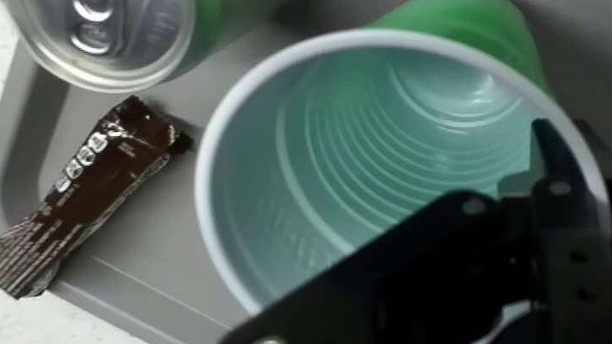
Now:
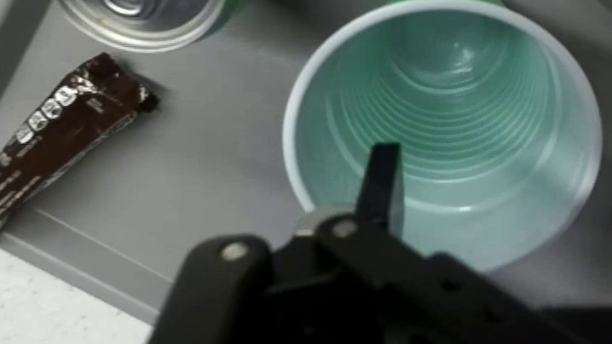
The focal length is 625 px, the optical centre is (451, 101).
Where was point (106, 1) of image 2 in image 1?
[75, 40]
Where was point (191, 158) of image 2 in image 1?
hidden
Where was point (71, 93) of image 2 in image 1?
[102, 138]
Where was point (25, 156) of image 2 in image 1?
[64, 204]
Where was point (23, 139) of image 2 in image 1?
[61, 188]
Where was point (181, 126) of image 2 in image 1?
hidden
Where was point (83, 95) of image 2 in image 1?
[115, 140]
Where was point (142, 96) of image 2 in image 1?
[172, 137]
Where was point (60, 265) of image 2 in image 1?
[116, 311]
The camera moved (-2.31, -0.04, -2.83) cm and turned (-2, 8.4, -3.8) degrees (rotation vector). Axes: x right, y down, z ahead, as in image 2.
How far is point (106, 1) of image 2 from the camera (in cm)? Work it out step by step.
Same point in image 1: (75, 40)
Lens distortion: small
Without the rotation = (75, 40) rotated by (2, -8.4, 3.8) degrees = (-59, -21)
Shift in x = -59 - 106 = -165 px
Pixels from centre = -59 - 451 = -510 px
Depth = (focal length * move right - pixels from centre * move ahead) / shift = (625 * (-2.31) - (-510) * (-2.83)) / (-165) = (-1443.75 - 1443.3) / (-165) = -2887.05 / (-165) = 17.5 cm
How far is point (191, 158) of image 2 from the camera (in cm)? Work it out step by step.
Same point in image 1: hidden, so can't triangulate
Depth ~ 31.9 cm
